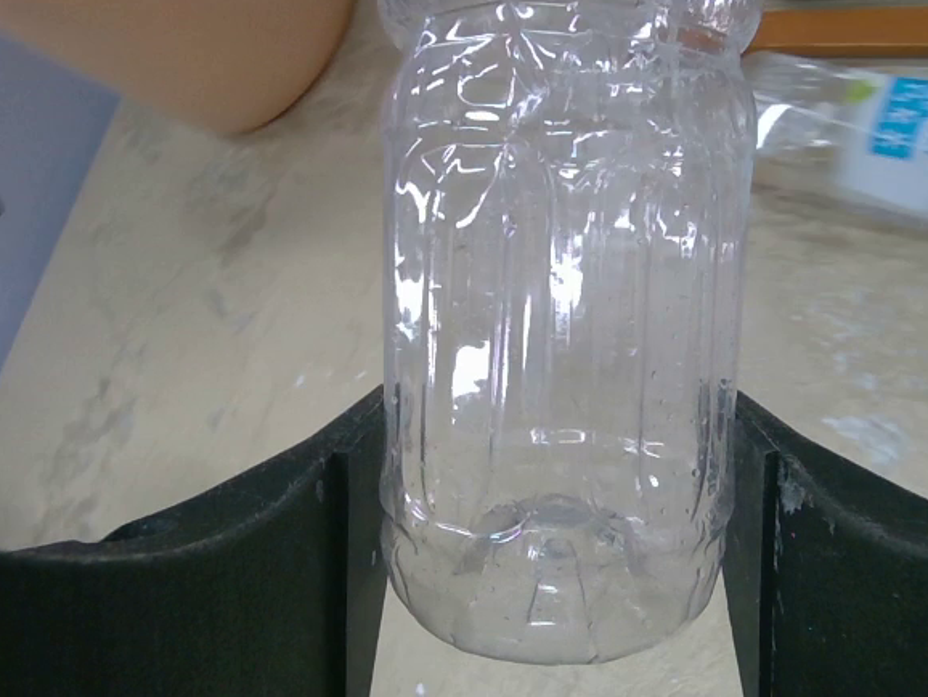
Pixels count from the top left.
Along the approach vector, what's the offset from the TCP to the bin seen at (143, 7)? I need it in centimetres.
Approx. 35.1 cm.
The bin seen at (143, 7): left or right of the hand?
Left.
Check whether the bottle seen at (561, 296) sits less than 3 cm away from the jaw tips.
No.
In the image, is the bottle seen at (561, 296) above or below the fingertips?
Above.
